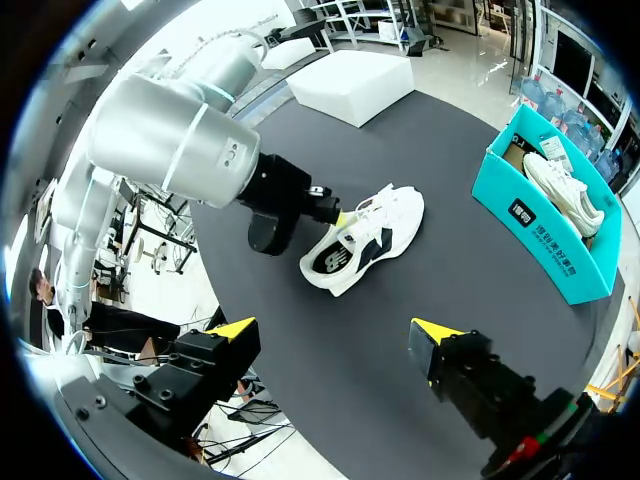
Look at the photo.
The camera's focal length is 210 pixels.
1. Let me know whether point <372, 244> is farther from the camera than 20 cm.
yes
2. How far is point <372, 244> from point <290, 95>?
90.0 cm
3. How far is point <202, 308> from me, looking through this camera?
157.1 cm
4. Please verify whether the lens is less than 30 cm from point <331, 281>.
no
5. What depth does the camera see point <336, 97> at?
51.0 cm
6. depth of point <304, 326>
44.1 cm
